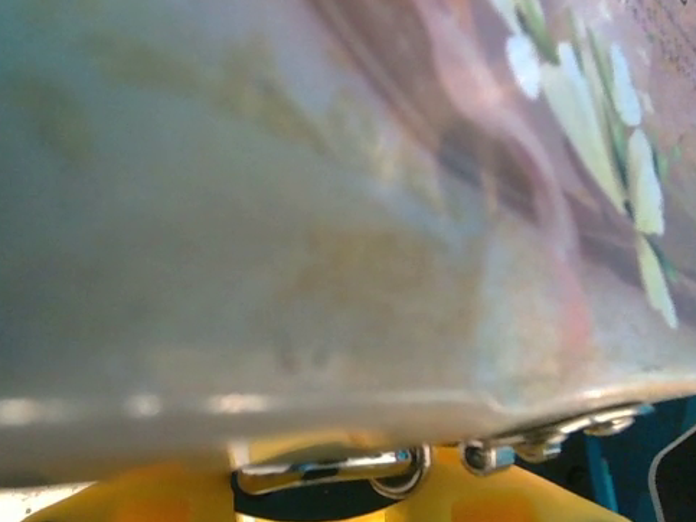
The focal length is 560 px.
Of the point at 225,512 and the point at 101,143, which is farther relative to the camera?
the point at 225,512

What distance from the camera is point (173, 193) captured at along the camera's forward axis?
4.9 centimetres

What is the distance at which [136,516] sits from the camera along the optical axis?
0.205 ft

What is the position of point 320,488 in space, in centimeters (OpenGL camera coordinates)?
(-0.4, -2.9, -7.2)

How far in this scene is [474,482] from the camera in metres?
0.07

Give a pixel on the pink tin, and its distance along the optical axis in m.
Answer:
[286, 127], 0.056 m

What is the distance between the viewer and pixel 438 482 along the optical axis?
0.07 meters

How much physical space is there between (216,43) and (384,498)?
0.06m

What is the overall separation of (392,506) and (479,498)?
0.01 metres

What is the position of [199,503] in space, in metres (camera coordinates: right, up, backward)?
(-0.018, -0.029, -0.067)

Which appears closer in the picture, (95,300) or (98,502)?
(95,300)

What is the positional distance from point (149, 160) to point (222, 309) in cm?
1.5

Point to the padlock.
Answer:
[349, 470]

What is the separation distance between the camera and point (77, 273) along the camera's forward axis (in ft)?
0.14

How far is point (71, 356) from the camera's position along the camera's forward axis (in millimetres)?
44

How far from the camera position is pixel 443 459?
2.95 inches

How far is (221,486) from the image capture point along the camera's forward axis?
0.07m
